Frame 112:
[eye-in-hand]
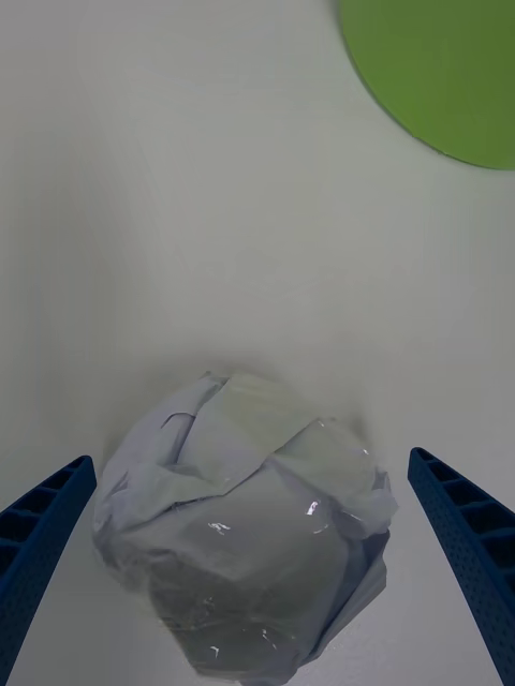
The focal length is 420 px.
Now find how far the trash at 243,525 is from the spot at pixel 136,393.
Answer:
74 mm
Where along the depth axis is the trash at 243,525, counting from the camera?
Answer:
90 mm
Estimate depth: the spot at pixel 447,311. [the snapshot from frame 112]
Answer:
179 mm
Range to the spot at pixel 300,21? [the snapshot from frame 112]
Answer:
200 mm
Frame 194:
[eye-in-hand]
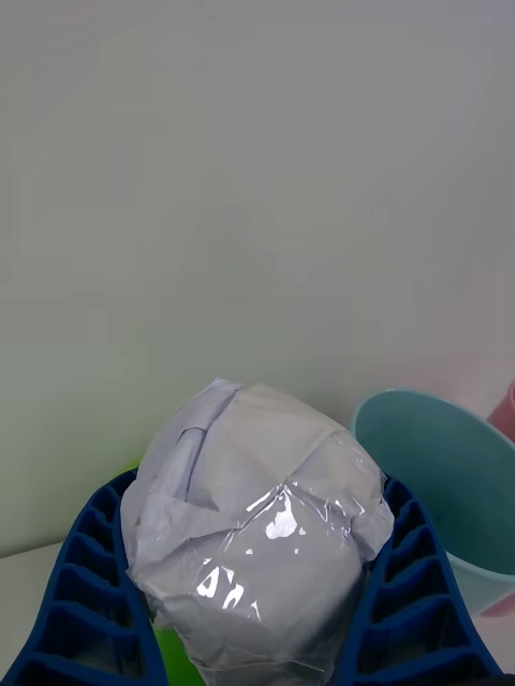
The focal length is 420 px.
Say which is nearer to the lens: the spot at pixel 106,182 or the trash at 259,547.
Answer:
the trash at 259,547
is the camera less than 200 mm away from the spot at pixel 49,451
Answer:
no
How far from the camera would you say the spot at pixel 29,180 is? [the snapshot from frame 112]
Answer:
162 mm
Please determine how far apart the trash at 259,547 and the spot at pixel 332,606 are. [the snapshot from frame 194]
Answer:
20 mm
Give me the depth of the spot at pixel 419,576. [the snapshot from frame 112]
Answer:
151 mm
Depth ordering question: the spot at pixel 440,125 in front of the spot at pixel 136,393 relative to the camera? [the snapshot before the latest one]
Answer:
no
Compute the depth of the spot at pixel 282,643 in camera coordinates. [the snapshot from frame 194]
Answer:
82 mm
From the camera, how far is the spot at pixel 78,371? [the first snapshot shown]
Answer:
147 mm
